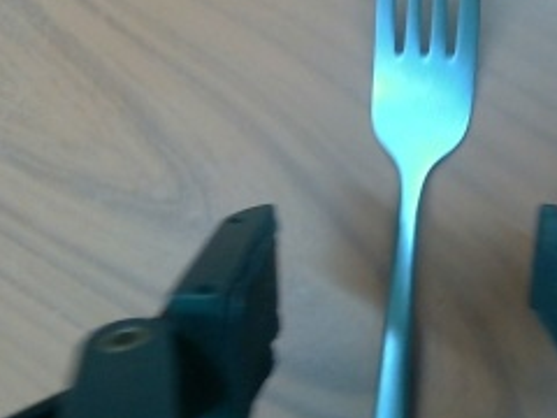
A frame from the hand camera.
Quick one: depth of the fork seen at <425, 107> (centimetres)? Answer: roughly 11.5 cm
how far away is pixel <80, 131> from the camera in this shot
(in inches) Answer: roughly 5.9 in
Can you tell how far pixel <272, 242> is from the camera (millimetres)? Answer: roughly 93 mm
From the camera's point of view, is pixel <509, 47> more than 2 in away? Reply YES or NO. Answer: YES
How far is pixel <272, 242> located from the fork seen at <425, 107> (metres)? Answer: roughly 0.051 m
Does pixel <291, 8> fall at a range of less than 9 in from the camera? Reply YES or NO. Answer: YES
